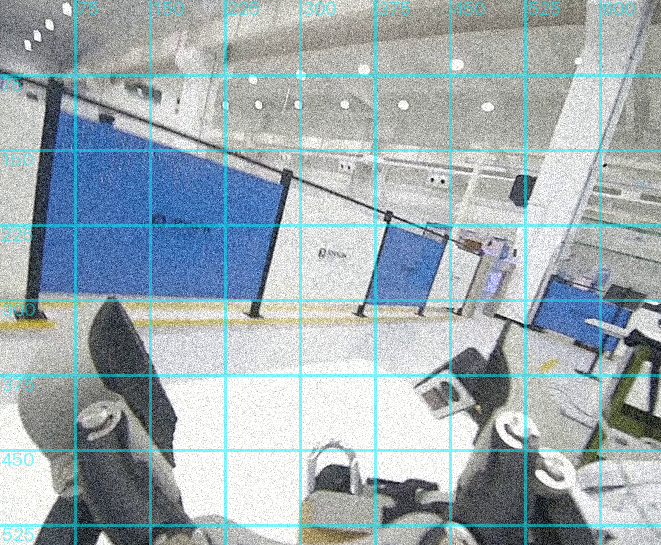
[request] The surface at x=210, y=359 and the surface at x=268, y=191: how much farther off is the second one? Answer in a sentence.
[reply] The gap is 0.74 m.
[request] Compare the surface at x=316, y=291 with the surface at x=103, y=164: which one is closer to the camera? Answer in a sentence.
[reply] The surface at x=103, y=164 sits closer.
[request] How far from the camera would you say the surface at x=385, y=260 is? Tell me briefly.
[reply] About 3.94 m.
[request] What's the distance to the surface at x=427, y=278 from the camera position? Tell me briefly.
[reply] Close to 4.72 m.
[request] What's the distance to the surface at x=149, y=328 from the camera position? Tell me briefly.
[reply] 2.05 m or so.
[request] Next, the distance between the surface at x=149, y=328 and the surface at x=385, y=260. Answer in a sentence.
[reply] It's about 2.54 m.
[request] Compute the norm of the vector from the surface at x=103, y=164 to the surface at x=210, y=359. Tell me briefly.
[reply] About 1.15 m, straight-line.
